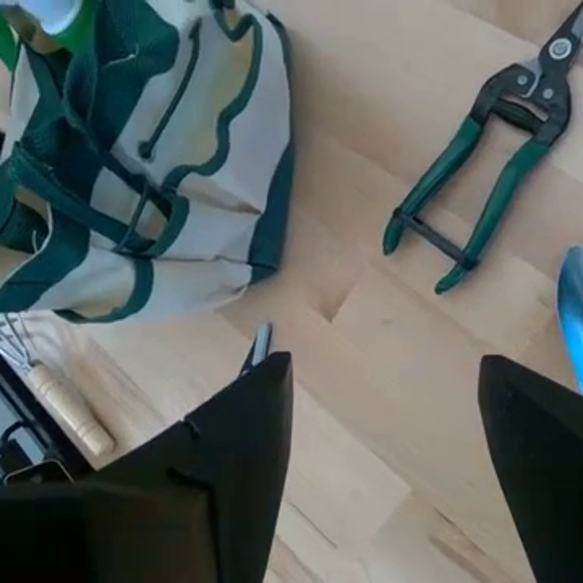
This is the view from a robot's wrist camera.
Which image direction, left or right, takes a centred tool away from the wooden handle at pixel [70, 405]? right
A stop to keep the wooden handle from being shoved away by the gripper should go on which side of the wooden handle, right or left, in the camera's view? left
